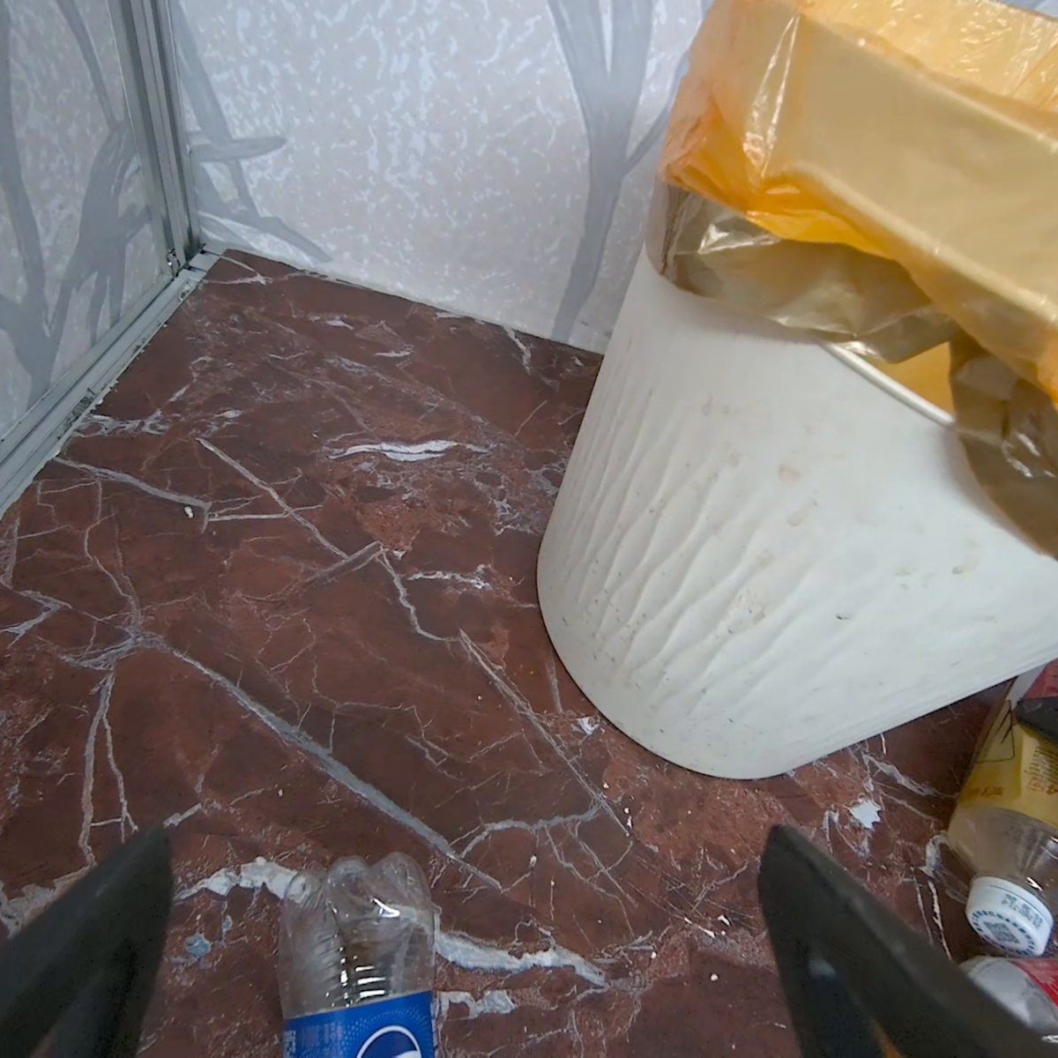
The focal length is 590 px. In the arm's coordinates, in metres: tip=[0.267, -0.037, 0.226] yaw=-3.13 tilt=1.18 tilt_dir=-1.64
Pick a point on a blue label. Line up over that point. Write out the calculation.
Blue label: pixel (387, 1019)
Where the gripper would land: (366, 982)
Offset right in the picture ≈ 0.008 m
Offset up in the picture ≈ -0.010 m
Picture right, in the arm's axes = (cos(yaw), sin(yaw)) = (cos(-3.13), sin(-3.13)) = (-1.000, -0.012)
Picture up, in the arm's axes = (-sin(yaw), cos(yaw)) = (0.012, -1.000)
Move = offset right · picture right + offset up · picture up = 0.008 · (-1.000, -0.012) + (-0.010) · (0.012, -1.000) = (-0.008, 0.010) m
Goal = tip + move = (0.267, -0.037) + (-0.008, 0.010) = (0.259, -0.027) m
Length of the move = √((-0.008)² + 0.010²) = 0.013 m
Already lined up (within 0.02 m)? 0.013 < 0.02, so yes
